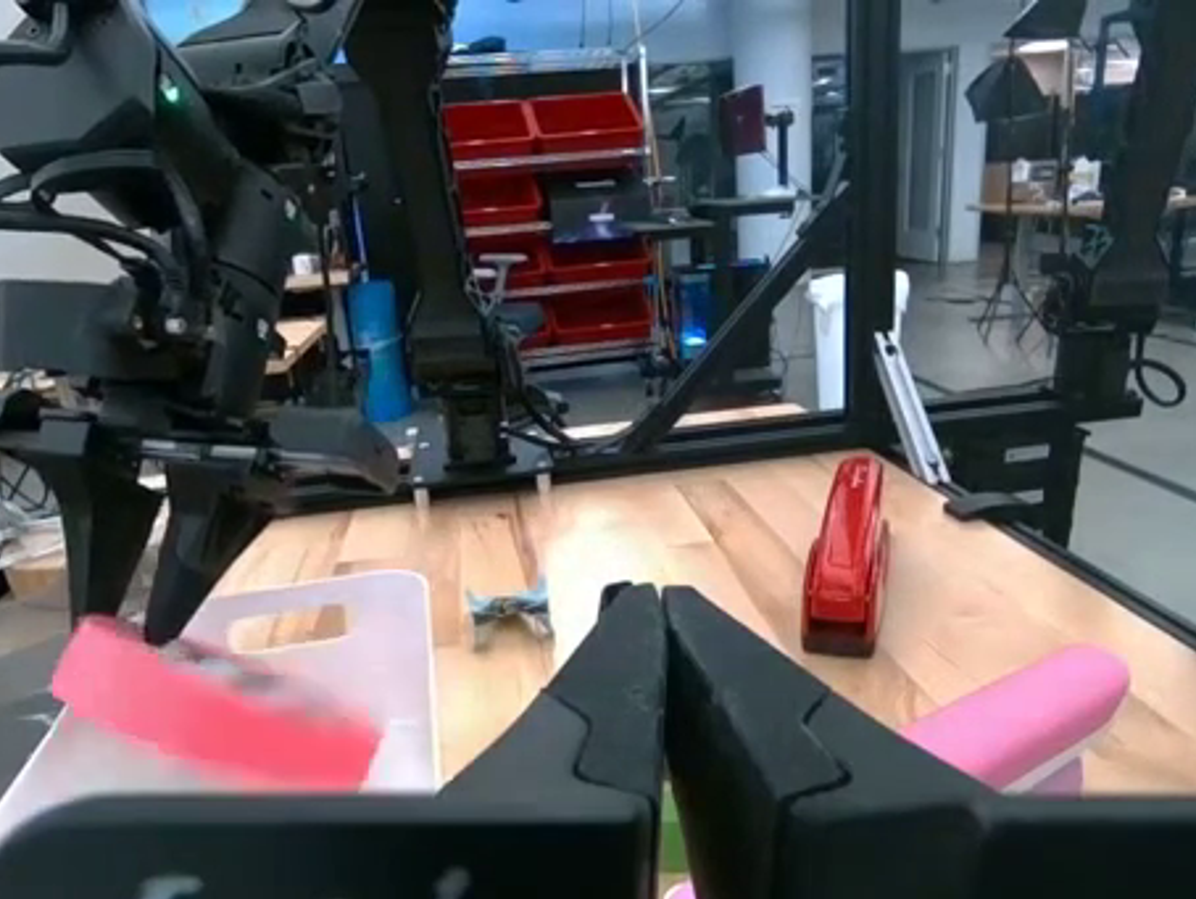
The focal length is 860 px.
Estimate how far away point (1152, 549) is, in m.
2.377
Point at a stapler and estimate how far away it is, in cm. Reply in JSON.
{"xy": [852, 544], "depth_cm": 48.7}
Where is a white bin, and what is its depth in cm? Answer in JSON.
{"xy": [364, 668], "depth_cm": 41.6}
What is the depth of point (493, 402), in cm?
74.7
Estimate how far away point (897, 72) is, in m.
0.682
